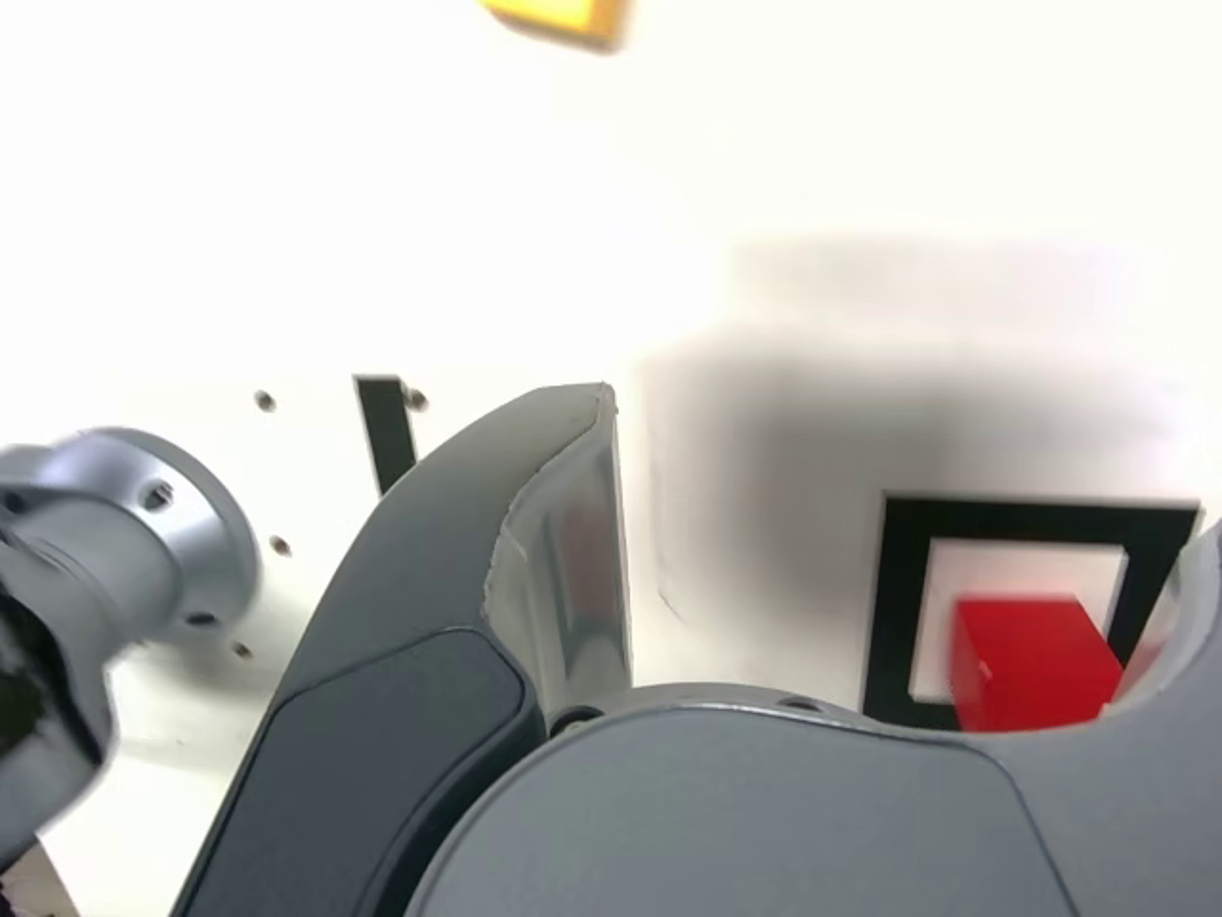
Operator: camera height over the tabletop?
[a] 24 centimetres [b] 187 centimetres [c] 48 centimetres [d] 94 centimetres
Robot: [a]
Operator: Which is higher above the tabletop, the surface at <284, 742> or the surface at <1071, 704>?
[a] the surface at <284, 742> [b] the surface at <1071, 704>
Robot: [a]
